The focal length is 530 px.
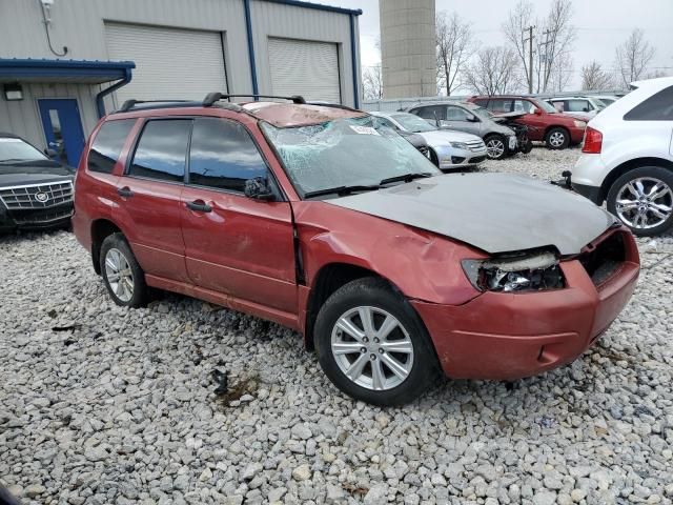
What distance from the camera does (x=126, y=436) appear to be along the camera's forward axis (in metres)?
3.00

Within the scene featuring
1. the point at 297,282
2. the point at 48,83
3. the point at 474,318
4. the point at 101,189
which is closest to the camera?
the point at 474,318

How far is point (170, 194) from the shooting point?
3926 mm

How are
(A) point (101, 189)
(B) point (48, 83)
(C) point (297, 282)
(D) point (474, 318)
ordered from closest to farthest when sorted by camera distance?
1. (D) point (474, 318)
2. (C) point (297, 282)
3. (A) point (101, 189)
4. (B) point (48, 83)

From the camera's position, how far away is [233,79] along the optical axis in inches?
669

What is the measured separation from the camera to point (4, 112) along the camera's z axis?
12352mm

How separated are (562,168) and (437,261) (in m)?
11.2

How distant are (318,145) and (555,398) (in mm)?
2205

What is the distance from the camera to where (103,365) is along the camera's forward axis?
151 inches

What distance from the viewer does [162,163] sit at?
4.11 metres

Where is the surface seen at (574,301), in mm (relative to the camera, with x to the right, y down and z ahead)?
(1157, 237, 2555)

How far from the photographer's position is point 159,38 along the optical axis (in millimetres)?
15336

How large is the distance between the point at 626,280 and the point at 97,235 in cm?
437

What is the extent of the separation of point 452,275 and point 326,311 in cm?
82

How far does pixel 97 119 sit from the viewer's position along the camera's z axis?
1420 centimetres

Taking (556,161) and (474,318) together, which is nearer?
(474,318)

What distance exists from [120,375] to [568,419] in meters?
2.90

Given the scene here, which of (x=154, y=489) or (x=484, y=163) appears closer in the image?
(x=154, y=489)

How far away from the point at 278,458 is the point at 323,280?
3.35 ft

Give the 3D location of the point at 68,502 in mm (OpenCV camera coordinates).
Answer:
(-1280, 1194, 2516)

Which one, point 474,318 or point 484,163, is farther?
point 484,163

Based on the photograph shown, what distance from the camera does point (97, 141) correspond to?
16.0ft

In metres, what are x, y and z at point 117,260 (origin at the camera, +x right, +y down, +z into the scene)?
(-1.98, 0.07, 4.74)
